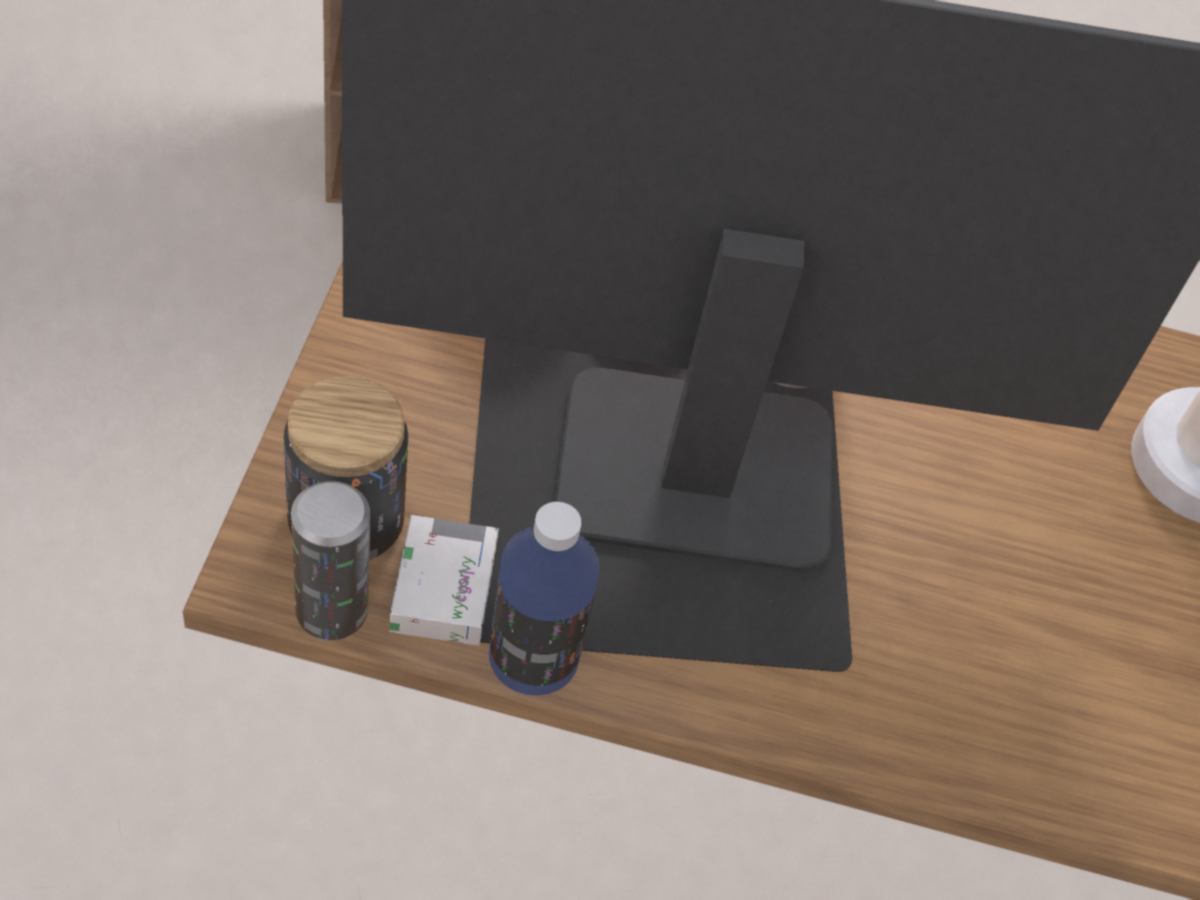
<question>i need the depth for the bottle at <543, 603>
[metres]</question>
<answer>1.13 m</answer>
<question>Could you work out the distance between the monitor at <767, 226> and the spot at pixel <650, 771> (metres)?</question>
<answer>1.05 m</answer>
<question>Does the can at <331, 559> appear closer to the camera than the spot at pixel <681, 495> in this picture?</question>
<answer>yes</answer>
